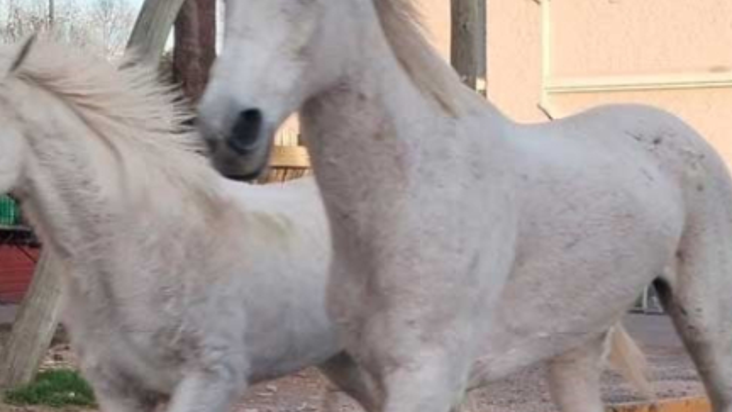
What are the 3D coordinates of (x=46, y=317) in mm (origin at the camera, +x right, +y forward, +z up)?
(-2106, 11606, -748)

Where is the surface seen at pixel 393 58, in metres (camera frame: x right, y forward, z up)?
(0.08, 4.79, 0.41)

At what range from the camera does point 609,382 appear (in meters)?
13.2

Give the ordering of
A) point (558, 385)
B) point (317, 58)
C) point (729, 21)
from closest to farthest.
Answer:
point (317, 58) < point (558, 385) < point (729, 21)

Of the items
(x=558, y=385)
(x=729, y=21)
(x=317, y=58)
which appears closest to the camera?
(x=317, y=58)

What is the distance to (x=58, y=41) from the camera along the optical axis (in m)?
6.48

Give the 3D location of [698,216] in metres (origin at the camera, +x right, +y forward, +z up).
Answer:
(1.18, 6.00, -0.03)

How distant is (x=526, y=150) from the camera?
17.1 ft

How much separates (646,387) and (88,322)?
119 inches

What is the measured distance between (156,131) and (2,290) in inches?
574

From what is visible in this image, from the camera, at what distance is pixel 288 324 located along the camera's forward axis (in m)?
6.38

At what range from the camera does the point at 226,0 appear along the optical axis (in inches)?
174

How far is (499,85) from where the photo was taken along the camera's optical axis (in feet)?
109

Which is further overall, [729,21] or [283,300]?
[729,21]

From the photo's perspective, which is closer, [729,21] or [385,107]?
[385,107]

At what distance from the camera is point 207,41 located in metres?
15.3

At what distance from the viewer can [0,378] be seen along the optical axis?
11594 millimetres

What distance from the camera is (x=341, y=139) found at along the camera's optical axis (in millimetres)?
4636

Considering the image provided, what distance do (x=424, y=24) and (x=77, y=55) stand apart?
6.24 ft

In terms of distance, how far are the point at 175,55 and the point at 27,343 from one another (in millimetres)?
4321

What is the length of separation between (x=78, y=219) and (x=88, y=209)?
5cm

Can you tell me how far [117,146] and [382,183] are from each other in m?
1.83

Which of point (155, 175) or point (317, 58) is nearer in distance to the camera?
point (317, 58)
